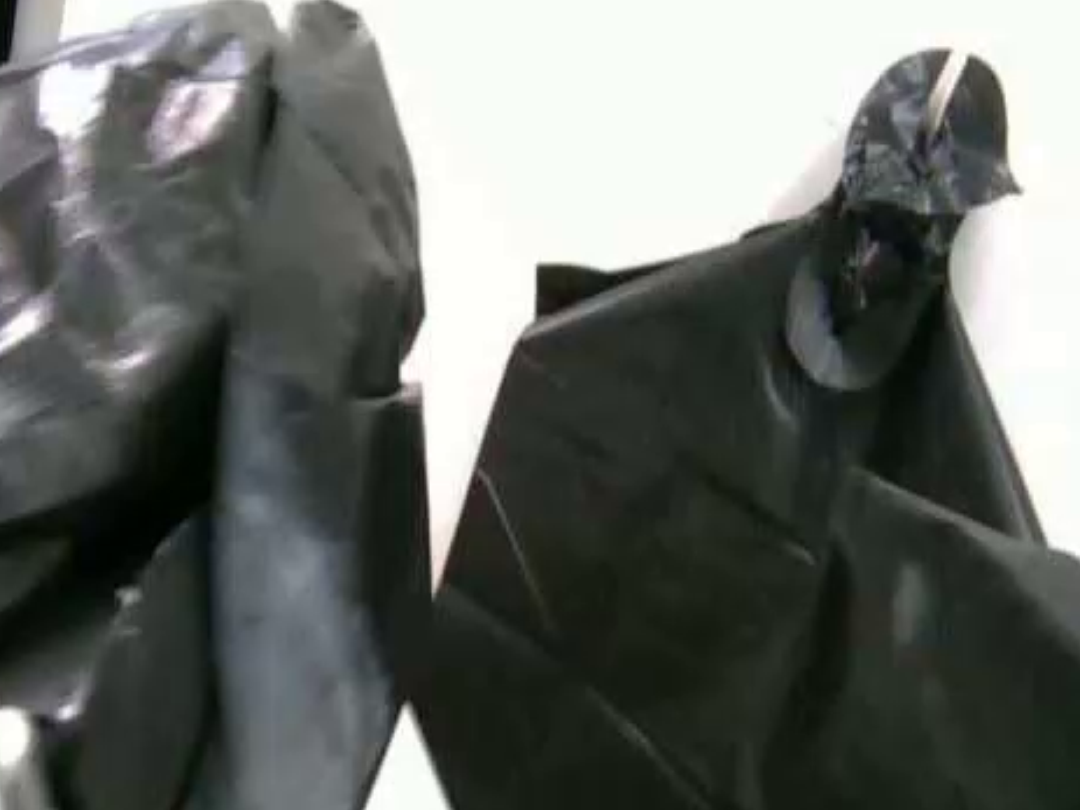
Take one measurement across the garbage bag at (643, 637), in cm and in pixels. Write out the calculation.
True size ~ 34.6 cm
Endpoints: (421, 716), (1029, 501)
Apparent size = sqrt((1029 - 421)**2 + (716 - 501)**2) = 645 px
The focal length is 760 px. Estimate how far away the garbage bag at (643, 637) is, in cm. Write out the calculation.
Depth = focal length * true size / apparent size = 760 * 34.6 / 645 = 40.8 cm
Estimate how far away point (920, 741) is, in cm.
34.0
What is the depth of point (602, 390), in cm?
42.8
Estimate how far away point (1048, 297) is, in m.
0.332
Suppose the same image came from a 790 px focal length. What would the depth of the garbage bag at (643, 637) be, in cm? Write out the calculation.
Depth = focal length * true size / apparent size = 790 * 34.6 / 645 = 42.4 cm
